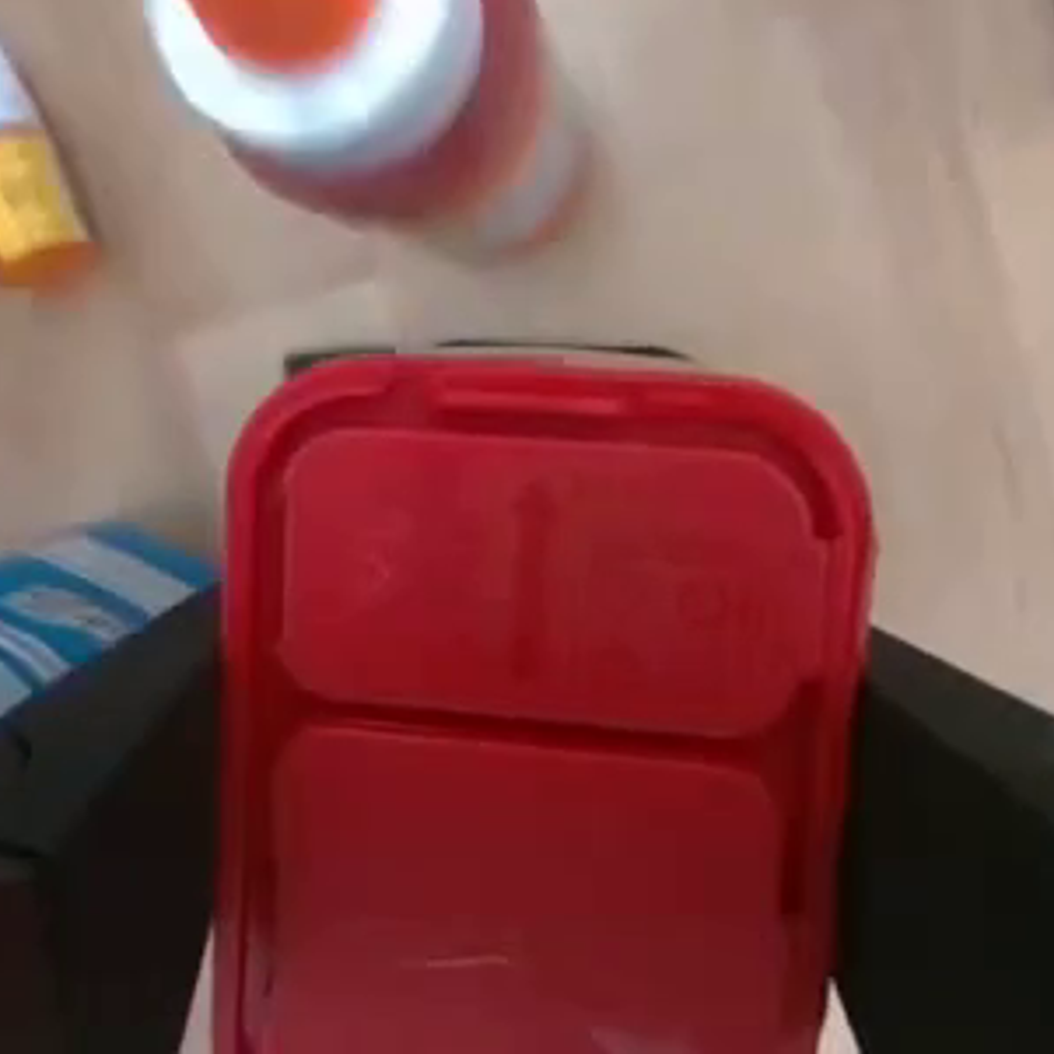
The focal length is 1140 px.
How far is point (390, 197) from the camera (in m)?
0.110
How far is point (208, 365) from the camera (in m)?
0.203
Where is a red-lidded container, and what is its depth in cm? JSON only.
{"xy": [537, 712], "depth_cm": 8.4}
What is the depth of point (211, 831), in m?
0.090
